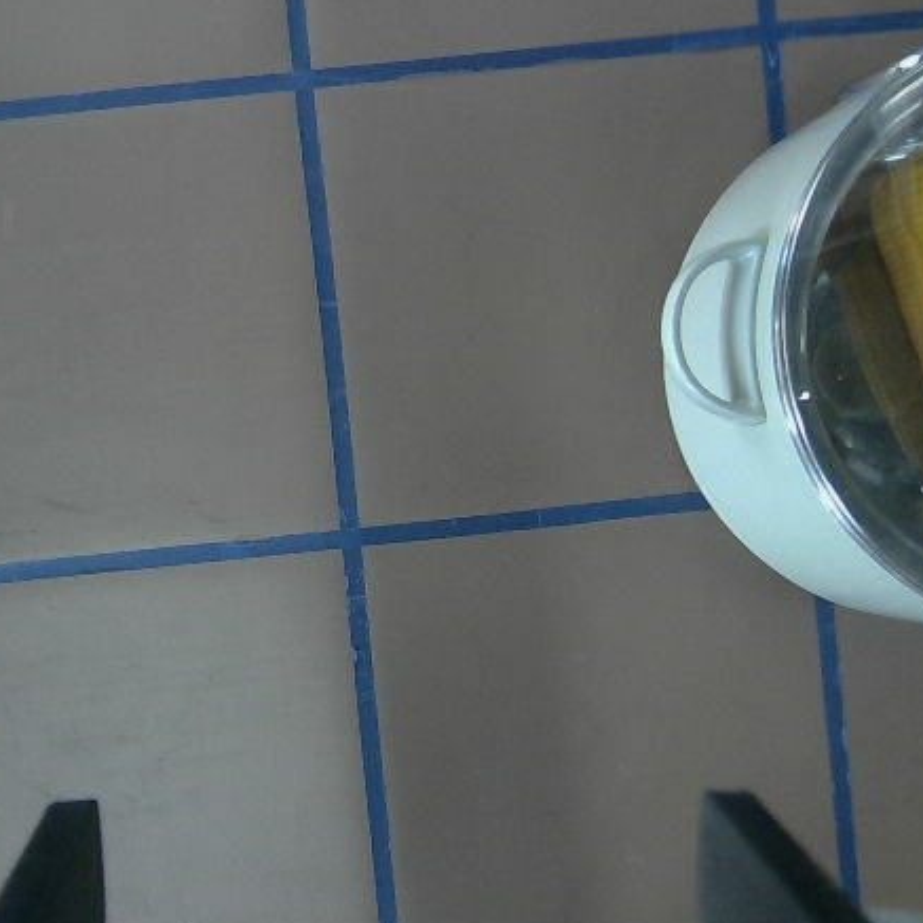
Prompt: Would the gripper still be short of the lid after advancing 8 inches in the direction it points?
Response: Yes.

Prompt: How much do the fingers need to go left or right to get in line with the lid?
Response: Right: 9.6 inches.

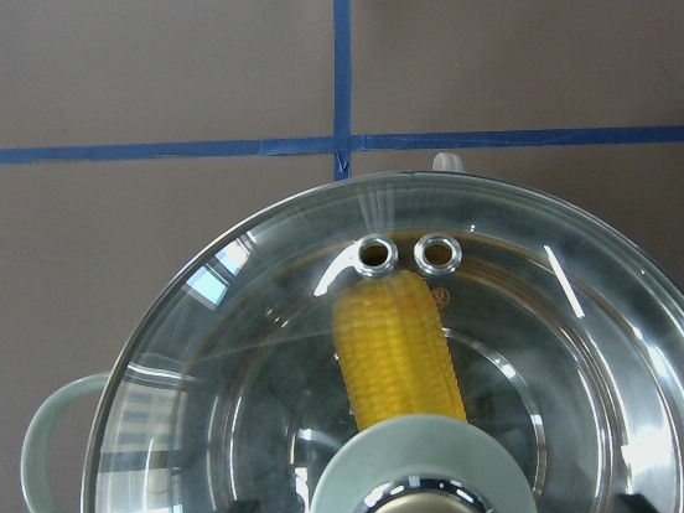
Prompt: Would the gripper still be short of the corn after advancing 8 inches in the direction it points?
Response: No.

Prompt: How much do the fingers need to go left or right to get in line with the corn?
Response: Left: 0.4 inches.

